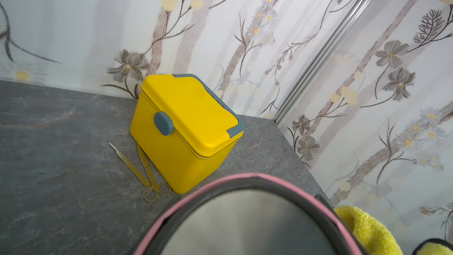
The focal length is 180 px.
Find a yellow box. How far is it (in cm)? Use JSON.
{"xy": [186, 128], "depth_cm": 33.2}
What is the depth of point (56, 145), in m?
0.32
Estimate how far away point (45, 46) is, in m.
0.39
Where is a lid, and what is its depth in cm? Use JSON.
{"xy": [205, 122], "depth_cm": 36.7}
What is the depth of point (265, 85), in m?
0.80
